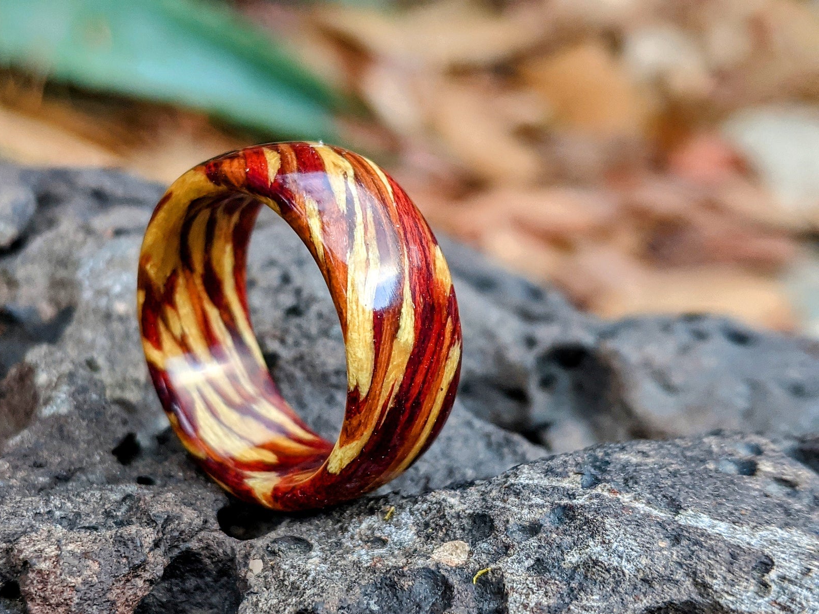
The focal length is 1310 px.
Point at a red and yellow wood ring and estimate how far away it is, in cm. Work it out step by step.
Position in the image: (364, 298)
Endpoints: (248, 148), (350, 498)
Apparent span = sqrt((350 - 248)**2 + (498 - 148)**2) = 365 px
True span ~ 2.3 cm
Depth = focal length * true span / apparent span = 1310 * 2.3 / 365 = 8.3 cm
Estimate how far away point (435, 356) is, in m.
0.081
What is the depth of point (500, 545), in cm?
7.9
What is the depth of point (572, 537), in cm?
7.8
